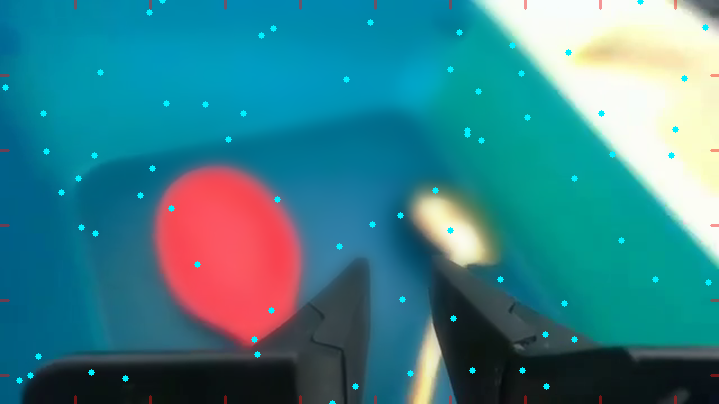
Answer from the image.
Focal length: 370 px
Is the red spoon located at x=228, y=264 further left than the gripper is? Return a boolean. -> true
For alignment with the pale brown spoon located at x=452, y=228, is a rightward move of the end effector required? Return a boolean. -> true
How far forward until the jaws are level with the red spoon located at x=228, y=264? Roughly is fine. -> About 1 inch, forward only.
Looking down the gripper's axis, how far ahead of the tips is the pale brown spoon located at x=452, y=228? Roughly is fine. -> About 2 inches, forward only.
